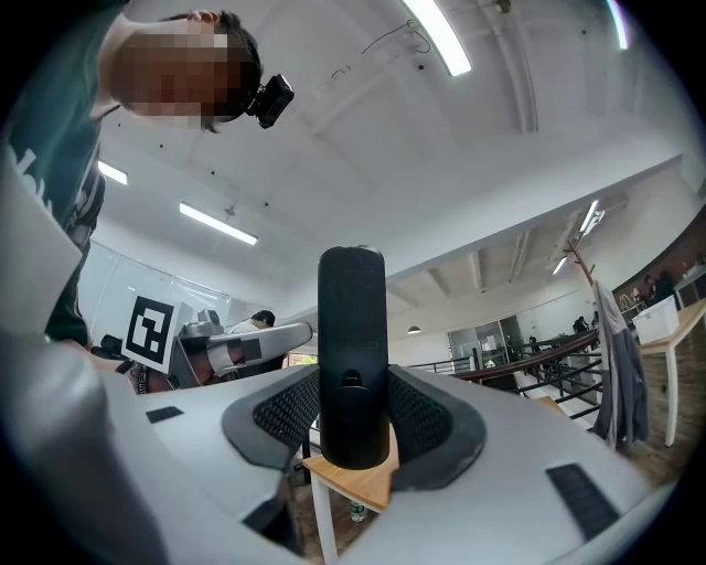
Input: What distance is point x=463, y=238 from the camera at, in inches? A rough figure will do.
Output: 61 inches
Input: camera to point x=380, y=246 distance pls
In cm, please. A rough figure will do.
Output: 231 centimeters
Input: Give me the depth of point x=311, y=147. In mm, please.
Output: 1991 millimeters
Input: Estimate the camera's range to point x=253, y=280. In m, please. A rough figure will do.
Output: 3.37 meters
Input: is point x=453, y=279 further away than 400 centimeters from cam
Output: yes
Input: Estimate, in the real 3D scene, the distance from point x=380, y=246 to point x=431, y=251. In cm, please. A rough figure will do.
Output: 77 centimeters
